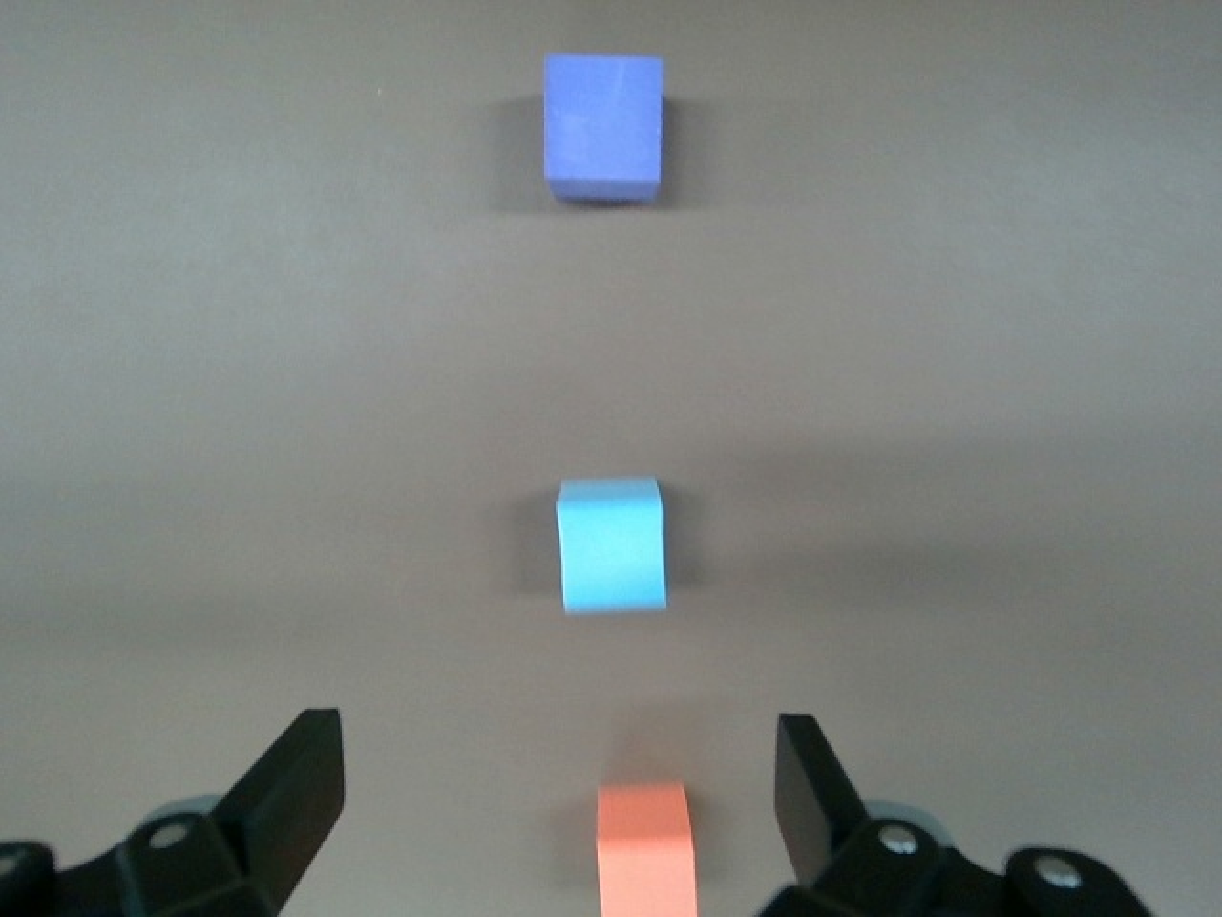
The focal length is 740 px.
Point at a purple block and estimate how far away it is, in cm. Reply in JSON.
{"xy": [606, 125], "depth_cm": 37.6}
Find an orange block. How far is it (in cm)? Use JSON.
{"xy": [644, 845], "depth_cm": 46.1}
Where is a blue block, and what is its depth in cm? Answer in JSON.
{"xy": [611, 545], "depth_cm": 41.8}
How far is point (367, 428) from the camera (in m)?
0.462
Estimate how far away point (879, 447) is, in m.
0.470
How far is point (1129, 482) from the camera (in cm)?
47.8
